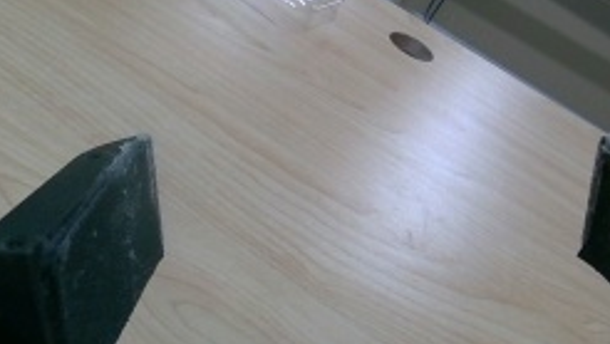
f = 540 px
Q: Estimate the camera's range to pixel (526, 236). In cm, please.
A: about 37.2 centimeters
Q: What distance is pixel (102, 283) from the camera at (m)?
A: about 0.077 meters
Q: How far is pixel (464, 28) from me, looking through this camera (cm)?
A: about 162.7 centimeters
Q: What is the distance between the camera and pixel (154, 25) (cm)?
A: about 37.6 centimeters
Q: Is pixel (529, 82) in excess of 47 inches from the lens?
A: yes
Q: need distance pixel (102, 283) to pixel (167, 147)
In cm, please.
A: about 22.5 centimeters
